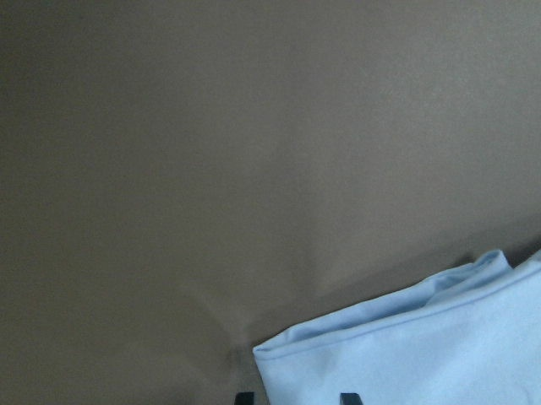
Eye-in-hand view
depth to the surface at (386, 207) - 182 millimeters
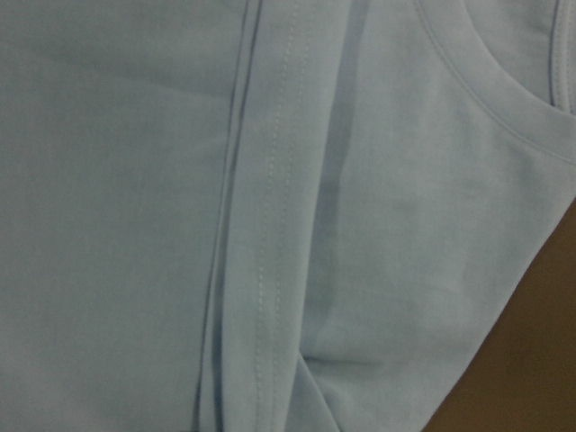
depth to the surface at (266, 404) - 162 millimeters
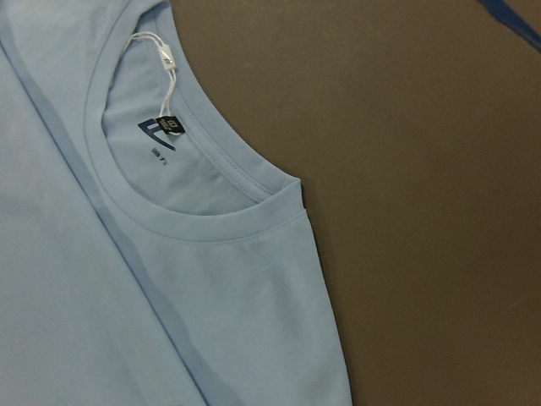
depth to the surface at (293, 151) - 242 millimeters
